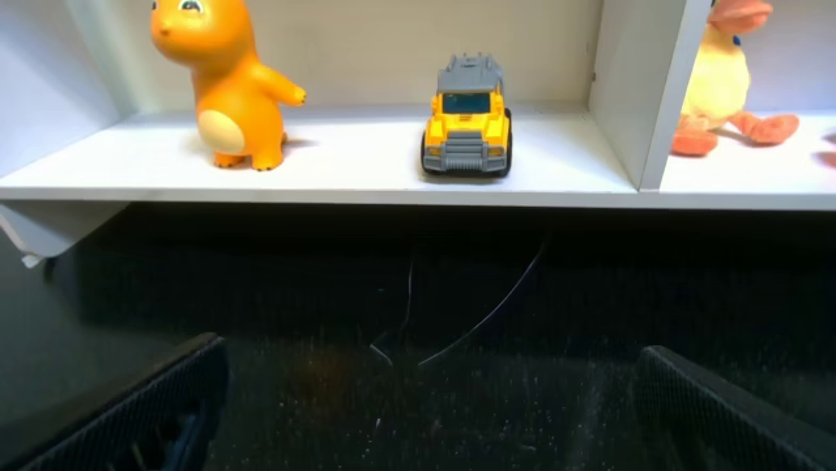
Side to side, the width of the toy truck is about 2in.
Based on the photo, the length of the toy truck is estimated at 3in.
